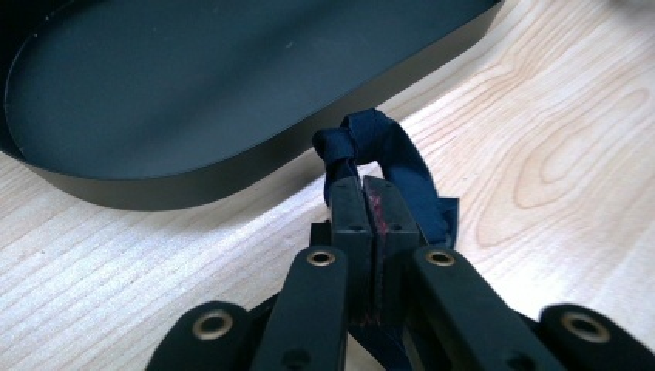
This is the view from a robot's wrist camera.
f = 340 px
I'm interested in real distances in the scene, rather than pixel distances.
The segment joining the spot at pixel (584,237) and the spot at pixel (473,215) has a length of 5.3 cm.
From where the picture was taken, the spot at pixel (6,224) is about 13.1 cm away.
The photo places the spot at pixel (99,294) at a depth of 12.4 cm.
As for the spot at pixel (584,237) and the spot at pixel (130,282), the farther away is the spot at pixel (584,237).
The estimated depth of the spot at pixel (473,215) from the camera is 15.2 cm.
